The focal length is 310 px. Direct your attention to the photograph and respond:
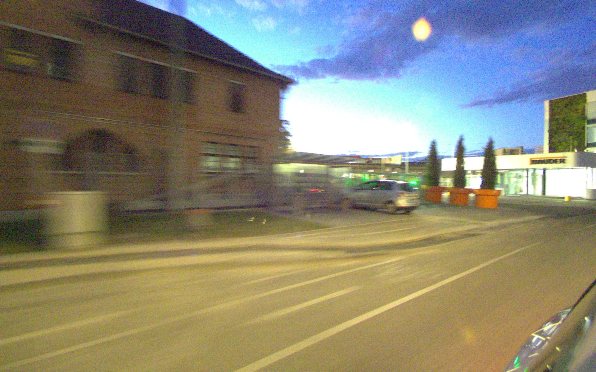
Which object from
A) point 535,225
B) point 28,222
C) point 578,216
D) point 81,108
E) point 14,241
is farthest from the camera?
point 578,216

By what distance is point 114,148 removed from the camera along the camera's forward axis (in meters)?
12.0

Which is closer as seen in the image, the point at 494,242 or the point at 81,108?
the point at 494,242

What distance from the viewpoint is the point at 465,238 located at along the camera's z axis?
8.88 m

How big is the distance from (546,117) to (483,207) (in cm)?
4628

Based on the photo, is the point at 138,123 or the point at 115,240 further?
the point at 138,123

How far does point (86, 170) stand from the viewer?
37.4ft

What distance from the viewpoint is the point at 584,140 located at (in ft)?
155

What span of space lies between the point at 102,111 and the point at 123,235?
5839 millimetres

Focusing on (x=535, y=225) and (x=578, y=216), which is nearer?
(x=535, y=225)

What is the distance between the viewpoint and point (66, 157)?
36.3 ft

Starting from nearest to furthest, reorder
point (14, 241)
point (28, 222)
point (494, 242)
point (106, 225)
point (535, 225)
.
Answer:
point (14, 241) → point (494, 242) → point (106, 225) → point (28, 222) → point (535, 225)

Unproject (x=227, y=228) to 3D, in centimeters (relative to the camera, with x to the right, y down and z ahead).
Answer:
(-196, 131, 906)

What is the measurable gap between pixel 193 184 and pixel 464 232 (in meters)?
10.2

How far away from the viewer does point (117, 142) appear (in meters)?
12.1

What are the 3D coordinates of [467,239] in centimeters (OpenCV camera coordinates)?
(493, 156, 873)

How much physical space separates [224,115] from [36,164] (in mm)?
7455

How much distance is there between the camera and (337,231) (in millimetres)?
9394

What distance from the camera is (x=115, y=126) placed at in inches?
469

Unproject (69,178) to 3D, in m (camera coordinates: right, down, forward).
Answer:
(-8.07, -0.13, 11.06)

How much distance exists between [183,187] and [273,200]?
3.80 m

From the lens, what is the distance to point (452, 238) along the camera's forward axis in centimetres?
900

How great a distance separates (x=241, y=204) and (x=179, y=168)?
10.4 ft
